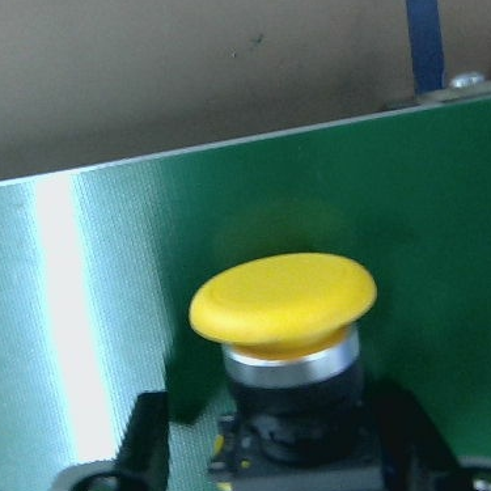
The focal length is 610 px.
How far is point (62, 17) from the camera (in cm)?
21.7
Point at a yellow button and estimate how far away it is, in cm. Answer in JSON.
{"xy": [279, 305], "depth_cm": 12.1}
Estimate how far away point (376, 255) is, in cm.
14.6
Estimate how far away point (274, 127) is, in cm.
21.3
